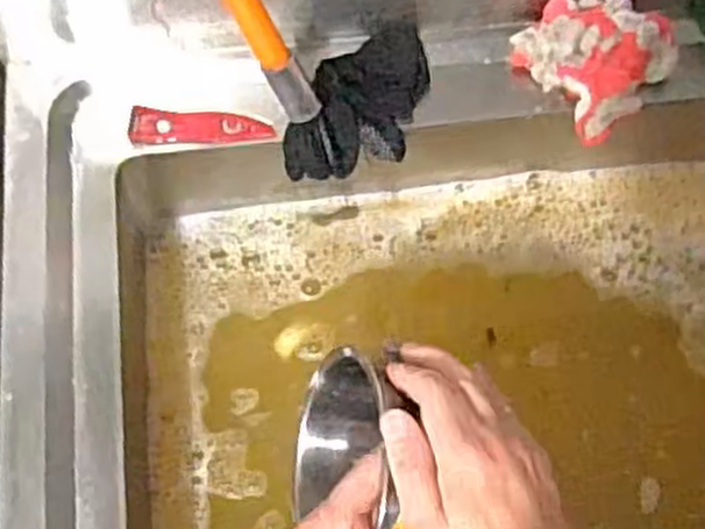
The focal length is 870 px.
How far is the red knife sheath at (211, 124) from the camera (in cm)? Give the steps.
Edges: (127, 131), (276, 131)
Real size ≈ 11.1 cm
Size in the image = 276 - 127 = 149 px
Depth = focal length × real size / size in the image = 870 × 11.1 / 149 = 64.8 cm
